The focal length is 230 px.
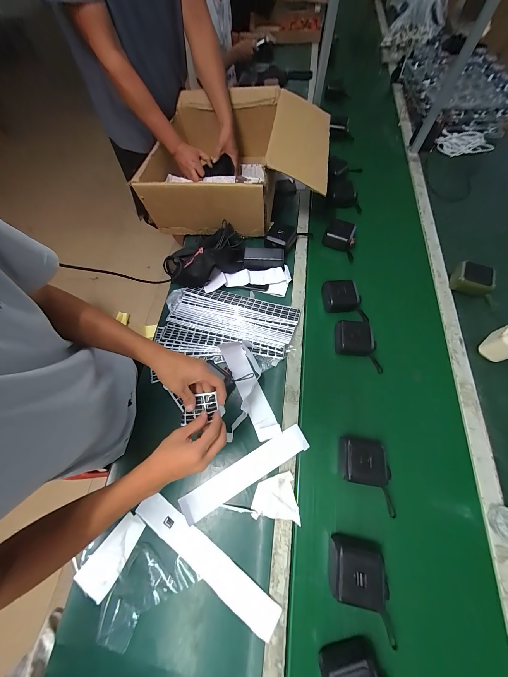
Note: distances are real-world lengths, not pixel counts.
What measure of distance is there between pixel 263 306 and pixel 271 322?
0.061 metres

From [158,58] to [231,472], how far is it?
47.68 inches

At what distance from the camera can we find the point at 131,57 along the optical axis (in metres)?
0.639

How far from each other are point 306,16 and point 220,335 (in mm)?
1588

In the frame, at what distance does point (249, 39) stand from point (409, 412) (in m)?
1.642

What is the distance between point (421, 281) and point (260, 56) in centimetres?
129.2

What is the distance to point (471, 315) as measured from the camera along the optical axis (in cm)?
67.0

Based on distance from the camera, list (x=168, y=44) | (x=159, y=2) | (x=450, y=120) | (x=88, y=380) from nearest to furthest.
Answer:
1. (x=88, y=380)
2. (x=159, y=2)
3. (x=168, y=44)
4. (x=450, y=120)

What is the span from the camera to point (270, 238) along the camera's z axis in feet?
2.501

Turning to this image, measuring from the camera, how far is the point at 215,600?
0.451 metres

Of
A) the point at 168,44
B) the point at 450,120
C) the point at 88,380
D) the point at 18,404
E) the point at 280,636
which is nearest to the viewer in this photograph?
the point at 18,404

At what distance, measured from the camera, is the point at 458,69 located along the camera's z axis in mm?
797

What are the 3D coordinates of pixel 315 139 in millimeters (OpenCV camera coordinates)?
(208, -676, 781)

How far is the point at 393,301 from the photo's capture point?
0.759m

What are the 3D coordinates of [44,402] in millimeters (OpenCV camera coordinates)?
(-254, 77, 279)

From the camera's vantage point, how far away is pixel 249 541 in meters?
0.485

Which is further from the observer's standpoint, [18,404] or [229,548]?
[229,548]

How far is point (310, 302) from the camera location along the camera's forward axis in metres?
0.740

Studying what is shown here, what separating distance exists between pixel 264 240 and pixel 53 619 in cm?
121.8

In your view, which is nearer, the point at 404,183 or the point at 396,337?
the point at 396,337

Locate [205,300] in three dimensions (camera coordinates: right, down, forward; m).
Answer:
(-0.150, -0.117, 0.709)

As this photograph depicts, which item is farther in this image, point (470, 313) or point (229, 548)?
point (470, 313)

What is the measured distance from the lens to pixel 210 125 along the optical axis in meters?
0.835
